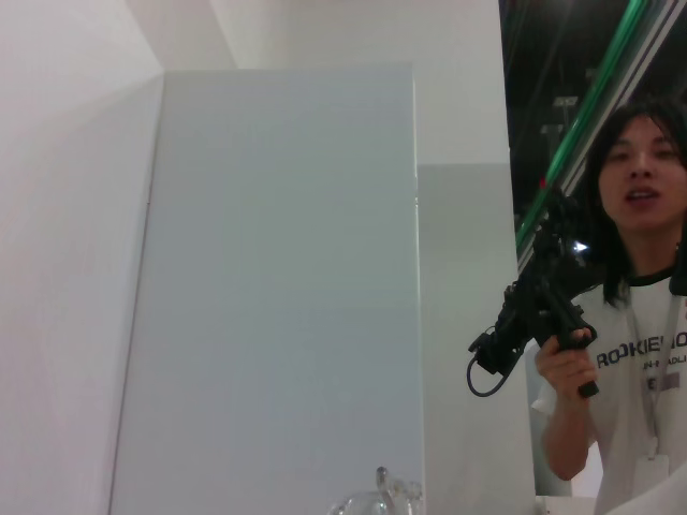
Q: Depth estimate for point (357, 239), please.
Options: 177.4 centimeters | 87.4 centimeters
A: 87.4 centimeters
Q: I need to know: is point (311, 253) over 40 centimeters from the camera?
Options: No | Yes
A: Yes
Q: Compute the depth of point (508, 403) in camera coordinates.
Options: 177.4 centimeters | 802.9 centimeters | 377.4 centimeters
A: 177.4 centimeters
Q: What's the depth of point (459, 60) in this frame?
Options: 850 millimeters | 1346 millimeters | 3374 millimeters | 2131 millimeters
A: 2131 millimeters
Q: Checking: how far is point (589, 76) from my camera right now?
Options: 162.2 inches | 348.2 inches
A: 162.2 inches
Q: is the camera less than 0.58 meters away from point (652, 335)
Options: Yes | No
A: No
